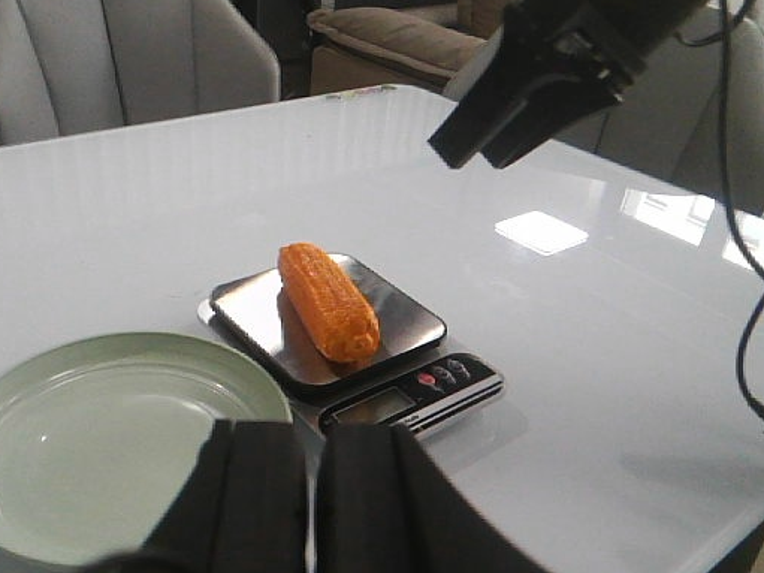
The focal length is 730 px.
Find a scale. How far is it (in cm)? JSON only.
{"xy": [419, 383], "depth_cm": 50.0}
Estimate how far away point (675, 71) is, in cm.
105.4
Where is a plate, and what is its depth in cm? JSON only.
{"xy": [69, 455], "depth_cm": 44.6}
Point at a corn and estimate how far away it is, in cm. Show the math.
Position in the image: (338, 319)
Endpoints: (300, 317), (355, 285)
Span in pixels = √((355 − 300)² + (317 − 285)²) = 64 px
Real span ≈ 4.3 cm
Distance from the camera = focal length × real span ÷ span in pixels = 730 × 4.3 ÷ 64 = 49.0 cm
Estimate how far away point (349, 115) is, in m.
1.038
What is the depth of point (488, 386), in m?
0.504
